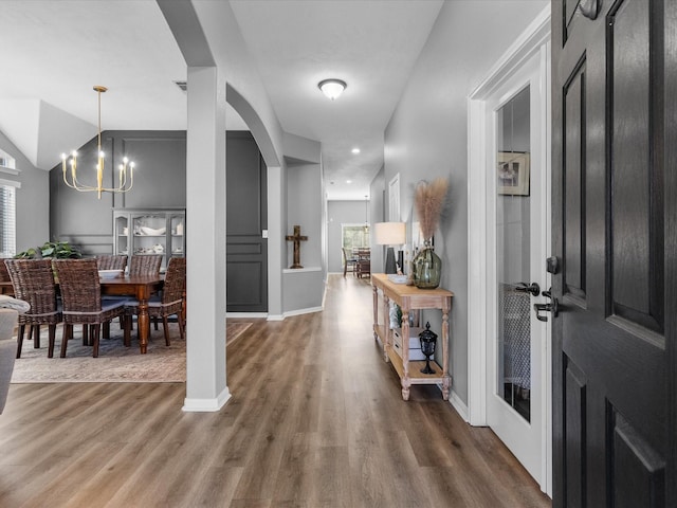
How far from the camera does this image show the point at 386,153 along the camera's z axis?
561 centimetres

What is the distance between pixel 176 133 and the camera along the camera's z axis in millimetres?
6121

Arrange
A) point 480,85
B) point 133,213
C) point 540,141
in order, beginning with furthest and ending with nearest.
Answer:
1. point 133,213
2. point 480,85
3. point 540,141

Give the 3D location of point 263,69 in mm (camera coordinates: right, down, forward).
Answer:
(-749, -1853, 3918)

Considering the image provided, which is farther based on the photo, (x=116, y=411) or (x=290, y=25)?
(x=290, y=25)

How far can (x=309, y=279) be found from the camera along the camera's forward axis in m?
6.49

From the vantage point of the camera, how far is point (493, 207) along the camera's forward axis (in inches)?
88.9

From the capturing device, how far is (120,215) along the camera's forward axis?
6.02 metres

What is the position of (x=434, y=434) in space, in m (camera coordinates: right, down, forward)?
(0.54, 1.01, 2.19)

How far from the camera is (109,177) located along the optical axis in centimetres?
607

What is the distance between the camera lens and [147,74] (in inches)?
167

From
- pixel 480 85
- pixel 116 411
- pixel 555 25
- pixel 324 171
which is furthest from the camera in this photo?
pixel 324 171

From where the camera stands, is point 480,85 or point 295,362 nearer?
point 480,85

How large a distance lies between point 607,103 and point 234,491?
1.88 meters

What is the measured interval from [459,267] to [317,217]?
14.7 feet

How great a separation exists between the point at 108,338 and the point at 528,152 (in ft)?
15.5

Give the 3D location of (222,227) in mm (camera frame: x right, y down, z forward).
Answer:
(-822, -192, 2771)

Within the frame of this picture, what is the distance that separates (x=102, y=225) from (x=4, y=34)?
320cm

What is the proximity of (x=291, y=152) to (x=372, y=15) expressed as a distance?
3.38m

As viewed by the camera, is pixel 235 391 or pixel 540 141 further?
pixel 235 391

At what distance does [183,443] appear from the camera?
2111mm

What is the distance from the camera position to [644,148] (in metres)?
0.61

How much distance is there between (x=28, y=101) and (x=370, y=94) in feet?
14.2
